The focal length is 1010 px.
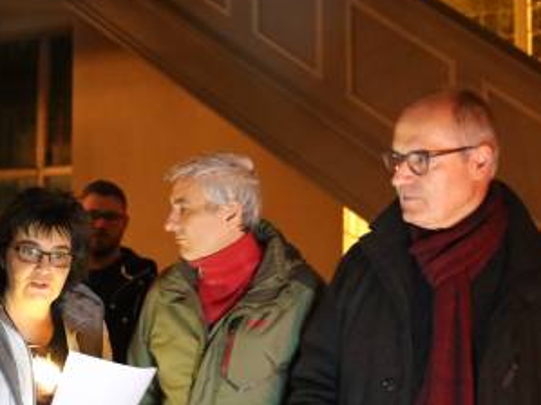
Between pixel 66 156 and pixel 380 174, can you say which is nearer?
pixel 380 174

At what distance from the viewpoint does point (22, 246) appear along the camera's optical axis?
2296 millimetres

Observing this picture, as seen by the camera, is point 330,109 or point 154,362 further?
point 330,109

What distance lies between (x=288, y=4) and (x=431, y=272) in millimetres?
3412

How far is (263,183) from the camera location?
6620mm

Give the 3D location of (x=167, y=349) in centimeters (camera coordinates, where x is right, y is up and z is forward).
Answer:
(-24, -35, 236)

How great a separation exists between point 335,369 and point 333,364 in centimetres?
1

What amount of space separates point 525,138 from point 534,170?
16 cm

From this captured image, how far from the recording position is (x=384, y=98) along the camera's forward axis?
4952mm

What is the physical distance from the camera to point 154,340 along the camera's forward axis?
2395 mm

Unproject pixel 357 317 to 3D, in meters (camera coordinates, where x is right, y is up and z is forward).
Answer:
(0.18, -0.23, 2.03)

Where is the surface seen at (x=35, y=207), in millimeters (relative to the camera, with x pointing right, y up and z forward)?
(-547, -11, 2337)

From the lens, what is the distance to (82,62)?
7284 millimetres

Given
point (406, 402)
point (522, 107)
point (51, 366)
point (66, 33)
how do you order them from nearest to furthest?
point (406, 402) < point (51, 366) < point (522, 107) < point (66, 33)

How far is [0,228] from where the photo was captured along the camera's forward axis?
234cm

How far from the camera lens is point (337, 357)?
2071 millimetres

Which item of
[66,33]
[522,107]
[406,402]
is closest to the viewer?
[406,402]

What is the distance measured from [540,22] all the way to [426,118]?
5095 millimetres

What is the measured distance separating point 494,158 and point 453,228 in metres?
0.17

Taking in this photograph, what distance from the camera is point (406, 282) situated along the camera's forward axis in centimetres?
202

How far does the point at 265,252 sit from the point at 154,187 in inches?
181

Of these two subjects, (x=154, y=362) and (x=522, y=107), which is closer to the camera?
(x=154, y=362)

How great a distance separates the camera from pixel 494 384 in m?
1.88
